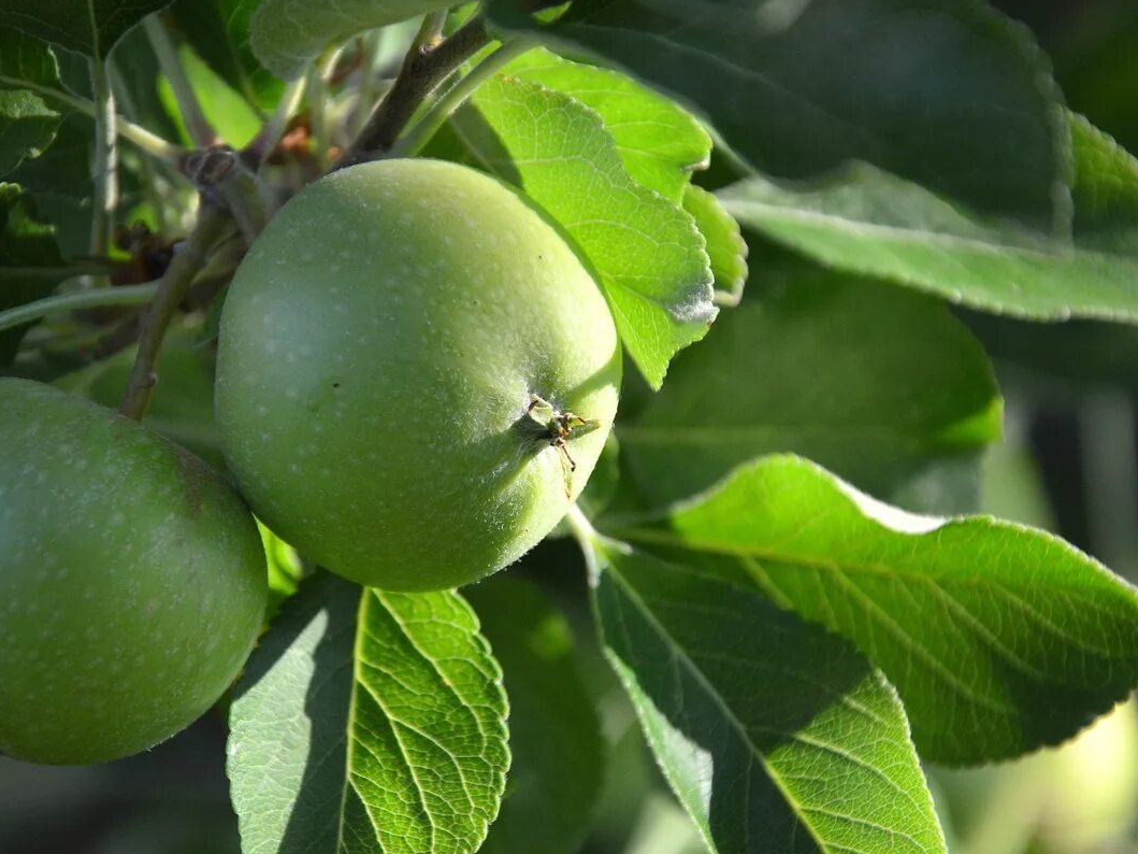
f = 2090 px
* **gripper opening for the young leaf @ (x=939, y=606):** 3.3 cm
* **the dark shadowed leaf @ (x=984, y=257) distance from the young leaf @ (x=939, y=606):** 6.4 cm
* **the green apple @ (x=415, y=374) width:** 5.3 cm
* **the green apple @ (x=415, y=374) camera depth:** 25.0 cm
